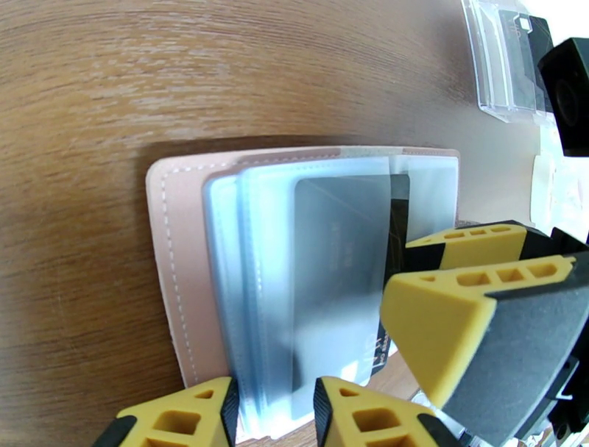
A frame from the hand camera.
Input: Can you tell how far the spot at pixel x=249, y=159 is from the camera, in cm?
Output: 7.5cm
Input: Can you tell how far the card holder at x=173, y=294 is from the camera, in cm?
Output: 7.1cm
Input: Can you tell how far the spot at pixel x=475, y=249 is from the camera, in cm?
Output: 10.1cm
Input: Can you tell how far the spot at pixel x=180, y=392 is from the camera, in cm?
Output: 7.1cm
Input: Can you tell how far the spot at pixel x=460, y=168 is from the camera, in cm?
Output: 15.7cm
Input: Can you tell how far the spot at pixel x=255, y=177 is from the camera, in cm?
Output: 7.0cm
